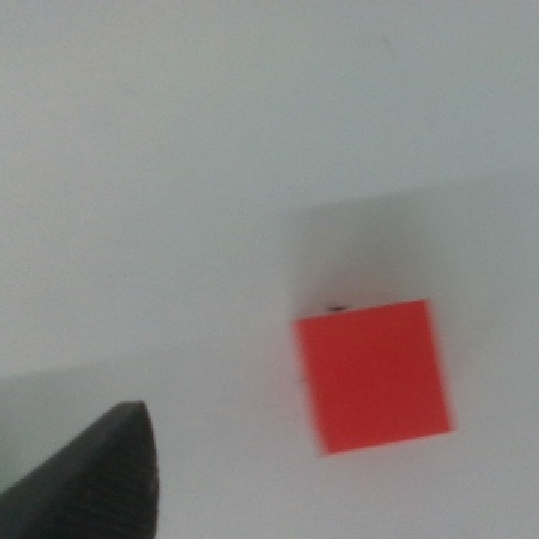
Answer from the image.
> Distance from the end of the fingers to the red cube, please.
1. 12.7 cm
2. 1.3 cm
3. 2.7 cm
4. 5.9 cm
1. 12.7 cm
